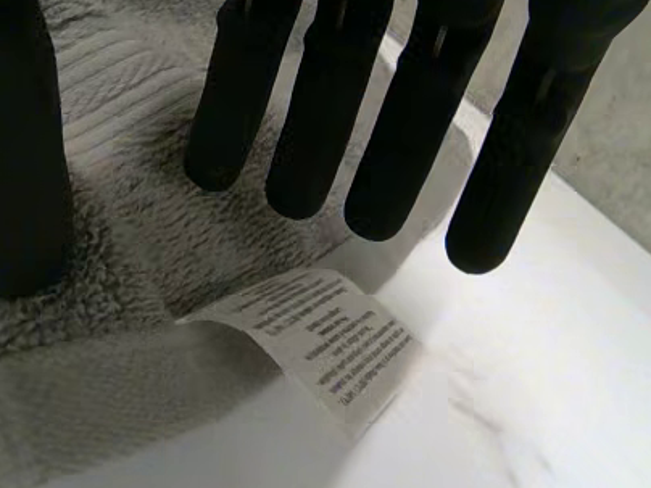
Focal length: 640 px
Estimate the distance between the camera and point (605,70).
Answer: From the viewpoint of this photo, point (605,70) is 50.2 cm away.
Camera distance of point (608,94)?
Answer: Point (608,94) sits 50.5 cm from the camera.
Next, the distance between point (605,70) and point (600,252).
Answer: From point (605,70) to point (600,252) it is 15.2 cm.
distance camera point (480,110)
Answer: The camera's distance to point (480,110) comes out to 54.1 cm.
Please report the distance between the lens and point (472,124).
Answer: The distance between the lens and point (472,124) is 49.4 cm.
